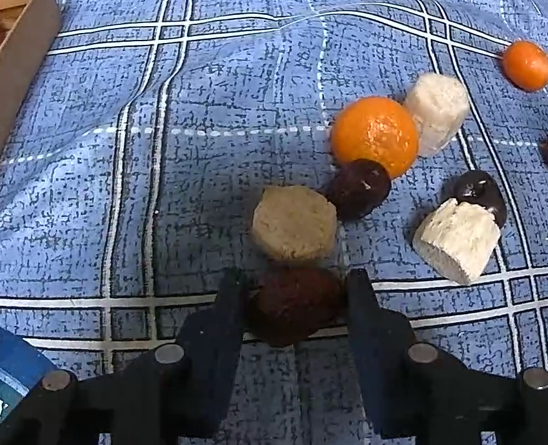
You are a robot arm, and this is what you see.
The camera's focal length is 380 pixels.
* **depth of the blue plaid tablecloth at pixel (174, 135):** 5.9 in
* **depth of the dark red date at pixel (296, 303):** 4.4 in
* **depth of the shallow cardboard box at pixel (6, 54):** 5.0 in
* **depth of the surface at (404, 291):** 5.3 in
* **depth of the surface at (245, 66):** 6.1 in
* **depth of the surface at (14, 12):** 6.3 in
